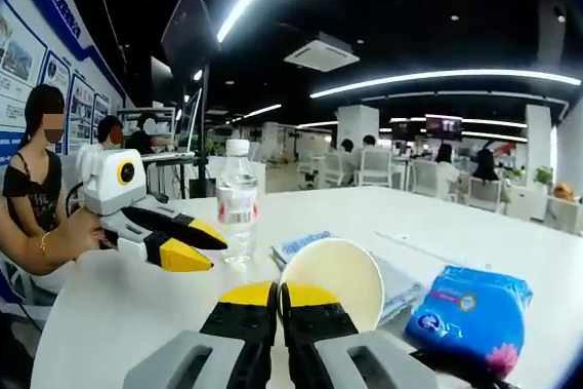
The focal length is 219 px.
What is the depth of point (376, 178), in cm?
289.9
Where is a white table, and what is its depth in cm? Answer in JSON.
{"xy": [112, 315], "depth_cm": 15.5}
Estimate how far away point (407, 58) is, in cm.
279.0
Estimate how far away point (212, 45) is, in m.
0.643
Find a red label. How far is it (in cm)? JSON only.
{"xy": [237, 202], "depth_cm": 27.9}
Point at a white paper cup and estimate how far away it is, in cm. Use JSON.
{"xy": [337, 279], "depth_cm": 12.9}
